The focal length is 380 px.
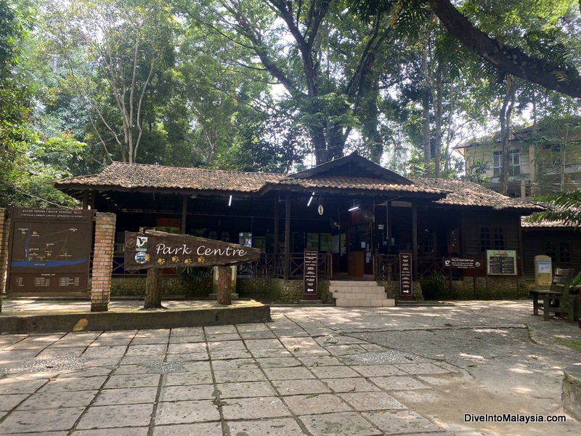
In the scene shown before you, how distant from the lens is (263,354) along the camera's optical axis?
5344 millimetres

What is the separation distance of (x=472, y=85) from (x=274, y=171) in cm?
1399

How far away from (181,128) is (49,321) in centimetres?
2008

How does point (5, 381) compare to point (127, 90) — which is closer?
point (5, 381)

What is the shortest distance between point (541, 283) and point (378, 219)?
6010mm

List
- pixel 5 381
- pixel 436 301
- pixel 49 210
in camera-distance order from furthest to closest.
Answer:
pixel 436 301 → pixel 49 210 → pixel 5 381

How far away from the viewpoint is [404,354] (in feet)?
17.8

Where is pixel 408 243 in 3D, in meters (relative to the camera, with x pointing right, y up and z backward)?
(4.49, -0.98, -14.58)

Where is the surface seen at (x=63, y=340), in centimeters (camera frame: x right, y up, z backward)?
(-361, -195, -609)

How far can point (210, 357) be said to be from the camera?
5176mm

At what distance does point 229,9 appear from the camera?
22047 mm

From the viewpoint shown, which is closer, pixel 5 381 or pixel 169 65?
pixel 5 381

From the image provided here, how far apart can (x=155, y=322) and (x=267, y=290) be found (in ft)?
18.9

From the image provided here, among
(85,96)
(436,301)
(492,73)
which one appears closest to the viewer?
(492,73)

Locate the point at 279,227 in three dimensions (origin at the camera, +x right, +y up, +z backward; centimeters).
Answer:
(-43, -40, -1568)

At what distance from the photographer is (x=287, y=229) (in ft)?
38.8

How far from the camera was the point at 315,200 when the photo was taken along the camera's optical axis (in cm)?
1470

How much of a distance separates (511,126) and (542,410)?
98.2 ft

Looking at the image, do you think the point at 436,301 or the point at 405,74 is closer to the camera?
the point at 436,301

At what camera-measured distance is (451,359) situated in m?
5.25

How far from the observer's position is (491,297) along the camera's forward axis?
14.0m

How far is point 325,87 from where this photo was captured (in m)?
22.9

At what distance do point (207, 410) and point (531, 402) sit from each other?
3014 mm
